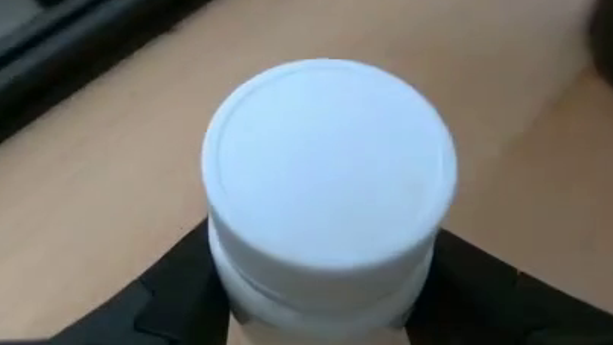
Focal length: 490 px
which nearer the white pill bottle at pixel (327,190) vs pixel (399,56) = the white pill bottle at pixel (327,190)
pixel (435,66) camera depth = 0.161 metres
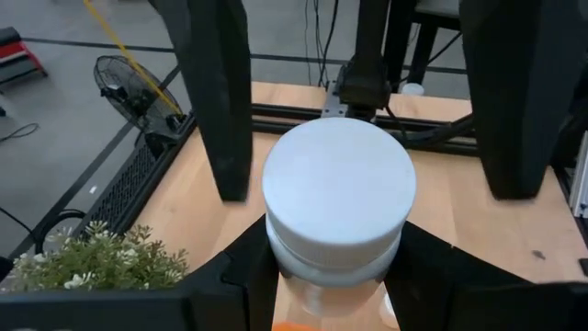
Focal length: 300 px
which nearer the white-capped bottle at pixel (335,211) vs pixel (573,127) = the white-capped bottle at pixel (335,211)
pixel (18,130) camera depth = 2.068 metres
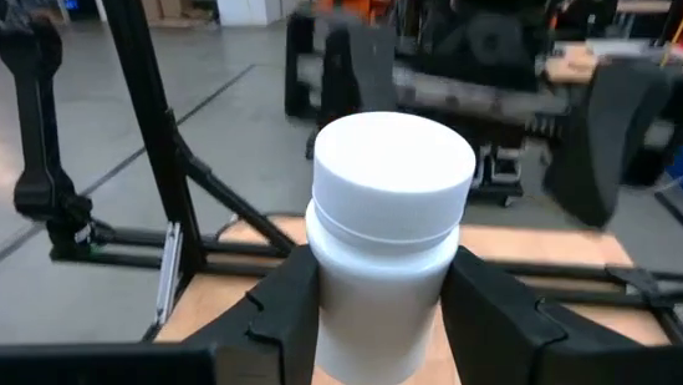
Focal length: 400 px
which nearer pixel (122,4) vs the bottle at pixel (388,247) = the bottle at pixel (388,247)
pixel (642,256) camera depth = 2.056 metres
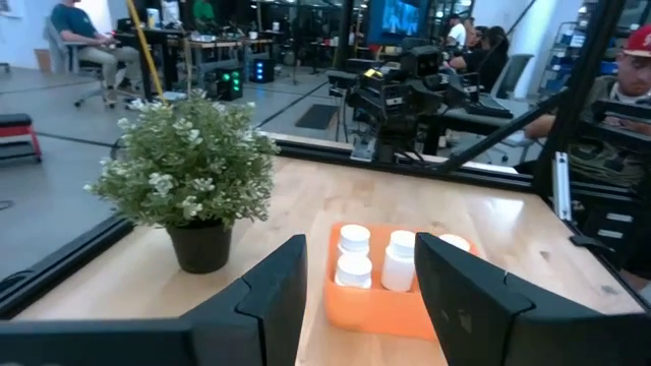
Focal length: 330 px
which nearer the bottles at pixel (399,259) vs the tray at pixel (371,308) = the tray
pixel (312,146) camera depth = 0.866 metres
